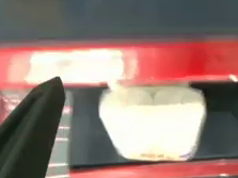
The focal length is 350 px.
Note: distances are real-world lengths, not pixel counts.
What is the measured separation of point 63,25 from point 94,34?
0.029 m

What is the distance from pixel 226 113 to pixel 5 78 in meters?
0.491

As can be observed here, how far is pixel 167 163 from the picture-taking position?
0.683 m

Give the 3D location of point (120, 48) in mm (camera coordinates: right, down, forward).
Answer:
(1, -34, 302)

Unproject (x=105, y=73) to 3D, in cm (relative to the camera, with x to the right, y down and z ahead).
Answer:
(-1.2, -1.3, 31.7)

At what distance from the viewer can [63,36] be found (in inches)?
12.10

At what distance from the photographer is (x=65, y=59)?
0.312 m

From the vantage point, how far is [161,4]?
1.020ft

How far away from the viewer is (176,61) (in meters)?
0.305

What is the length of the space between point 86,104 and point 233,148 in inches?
12.55

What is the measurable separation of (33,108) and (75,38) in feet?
0.648

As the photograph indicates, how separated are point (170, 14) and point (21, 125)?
0.733ft

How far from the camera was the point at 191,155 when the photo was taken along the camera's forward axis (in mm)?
673

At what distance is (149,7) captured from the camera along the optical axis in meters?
0.311

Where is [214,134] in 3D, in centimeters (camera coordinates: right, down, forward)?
(19.1, 9.3, 68.5)

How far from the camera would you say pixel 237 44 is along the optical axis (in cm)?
29.2

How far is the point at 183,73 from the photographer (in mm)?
310

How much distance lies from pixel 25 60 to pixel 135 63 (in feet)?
0.309
